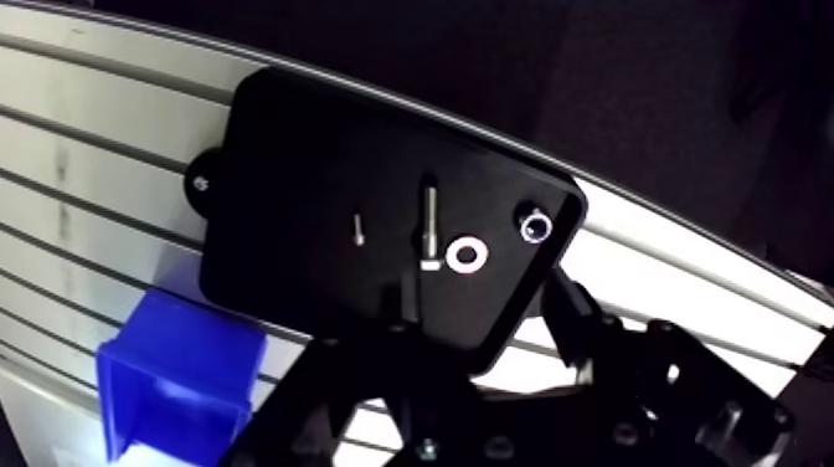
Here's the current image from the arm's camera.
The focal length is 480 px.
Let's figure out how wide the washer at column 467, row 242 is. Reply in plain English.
25 millimeters

